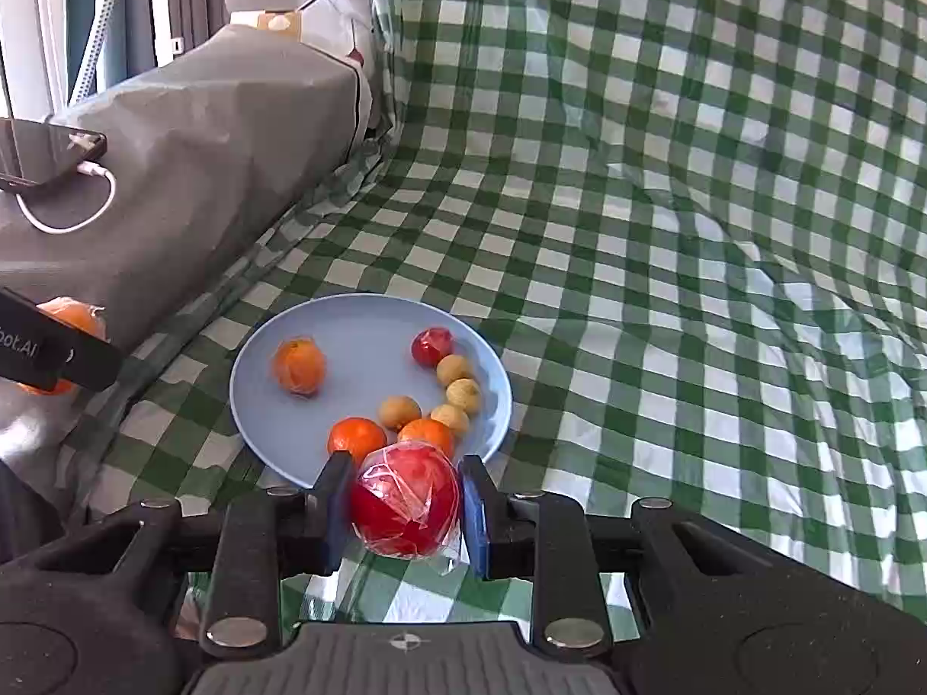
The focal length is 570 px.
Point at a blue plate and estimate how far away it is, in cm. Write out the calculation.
Pixel: (364, 333)
Edge pixels: (230, 404), (500, 364)
Apparent size = sqrt((500 - 230)^2 + (404 - 364)^2) = 273 px
True size ≈ 20.0 cm
Distance = focal length * true size / apparent size = 570 * 20.0 / 273 = 41.8 cm
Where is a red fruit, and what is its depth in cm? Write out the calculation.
Pixel: (405, 491)
Edge pixels: (405, 441), (405, 557)
Apparent size = 557 - 441 = 116 px
True size ≈ 2.7 cm
Distance = focal length * true size / apparent size = 570 * 2.7 / 116 = 13.3 cm
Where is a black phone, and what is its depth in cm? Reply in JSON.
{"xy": [8, 154], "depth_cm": 33.0}
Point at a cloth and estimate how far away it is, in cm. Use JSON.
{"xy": [694, 158], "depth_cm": 62.8}
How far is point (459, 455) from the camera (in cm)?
37.3
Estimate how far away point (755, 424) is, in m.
0.42
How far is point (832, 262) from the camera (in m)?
0.58
